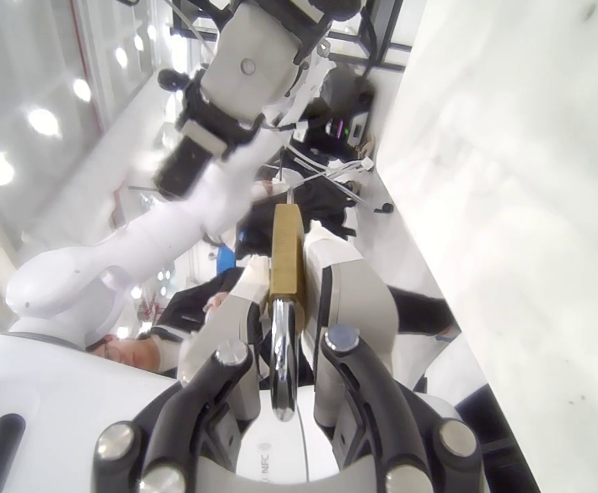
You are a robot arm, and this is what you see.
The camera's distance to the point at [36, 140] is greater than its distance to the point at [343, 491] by 396 cm.
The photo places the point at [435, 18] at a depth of 41 cm.
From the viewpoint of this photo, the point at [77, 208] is 427 cm away.
